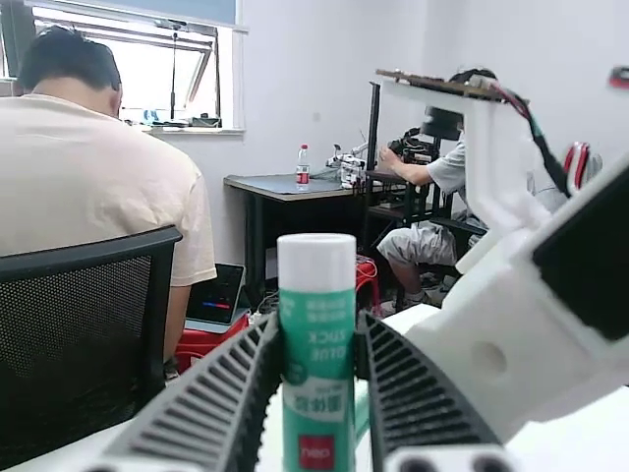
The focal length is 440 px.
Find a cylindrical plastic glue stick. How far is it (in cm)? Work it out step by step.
Pixel: (316, 365)
Edges: (283, 352), (352, 352)
Size in pixels = 352 − 283 = 69 px
Real size ≈ 1.8 cm
Distance from the camera = focal length × real size ÷ size in pixels = 440 × 1.8 ÷ 69 = 11.5 cm
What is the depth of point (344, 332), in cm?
11.3
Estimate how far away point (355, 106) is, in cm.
264.5
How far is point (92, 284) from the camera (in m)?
0.531
